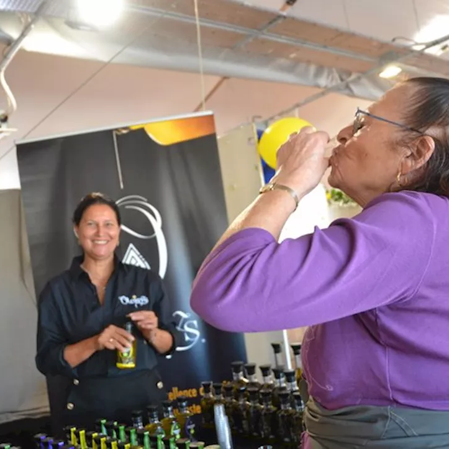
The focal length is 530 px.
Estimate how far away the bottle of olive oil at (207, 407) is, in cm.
177.1
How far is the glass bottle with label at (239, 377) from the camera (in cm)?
192.9
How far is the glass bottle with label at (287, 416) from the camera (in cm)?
156.8
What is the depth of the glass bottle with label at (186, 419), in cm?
172.2
